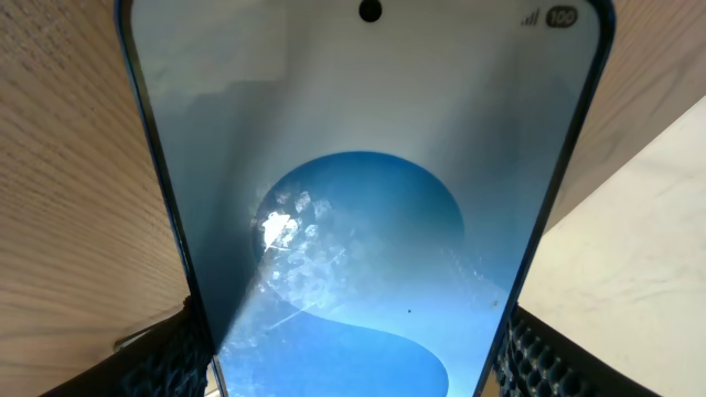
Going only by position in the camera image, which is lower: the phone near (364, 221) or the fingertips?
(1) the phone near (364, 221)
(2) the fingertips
(2) the fingertips
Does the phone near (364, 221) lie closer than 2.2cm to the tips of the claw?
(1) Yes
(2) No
(2) No
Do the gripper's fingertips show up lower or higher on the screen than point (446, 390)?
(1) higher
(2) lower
(1) higher
